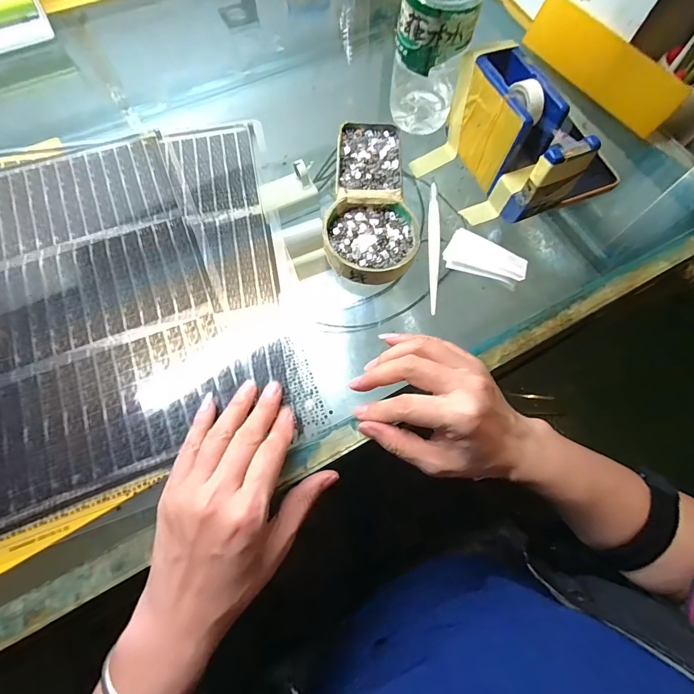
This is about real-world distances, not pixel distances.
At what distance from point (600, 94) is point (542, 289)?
0.230 meters

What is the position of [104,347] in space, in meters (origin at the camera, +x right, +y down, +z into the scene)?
(-0.192, 0.001, 0.296)

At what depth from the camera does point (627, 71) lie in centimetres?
36.7

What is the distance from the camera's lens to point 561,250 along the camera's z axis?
0.527 metres

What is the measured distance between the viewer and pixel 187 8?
52.6 centimetres

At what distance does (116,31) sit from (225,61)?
165 millimetres

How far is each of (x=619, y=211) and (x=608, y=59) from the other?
0.232 metres

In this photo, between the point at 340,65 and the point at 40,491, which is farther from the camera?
the point at 340,65

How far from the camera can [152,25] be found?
52.7cm

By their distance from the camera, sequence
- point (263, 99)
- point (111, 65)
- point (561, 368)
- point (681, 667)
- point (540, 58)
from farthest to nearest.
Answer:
point (561, 368) > point (263, 99) > point (111, 65) > point (540, 58) > point (681, 667)

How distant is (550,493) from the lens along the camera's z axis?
265mm

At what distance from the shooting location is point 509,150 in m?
0.302

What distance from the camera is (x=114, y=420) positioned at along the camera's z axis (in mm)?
362

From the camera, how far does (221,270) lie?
321 mm

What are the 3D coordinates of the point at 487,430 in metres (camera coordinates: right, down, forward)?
(0.092, 0.054, 0.238)

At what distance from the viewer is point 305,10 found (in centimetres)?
53.3

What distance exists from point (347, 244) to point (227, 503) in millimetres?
218

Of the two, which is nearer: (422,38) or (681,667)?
(681,667)

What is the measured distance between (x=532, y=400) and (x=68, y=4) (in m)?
1.286

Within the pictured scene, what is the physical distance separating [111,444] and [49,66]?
1.624 feet

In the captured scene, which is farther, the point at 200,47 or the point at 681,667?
the point at 200,47

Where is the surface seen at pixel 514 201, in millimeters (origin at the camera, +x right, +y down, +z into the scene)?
(147, -128, 316)

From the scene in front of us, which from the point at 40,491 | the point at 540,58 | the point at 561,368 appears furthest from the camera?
the point at 561,368
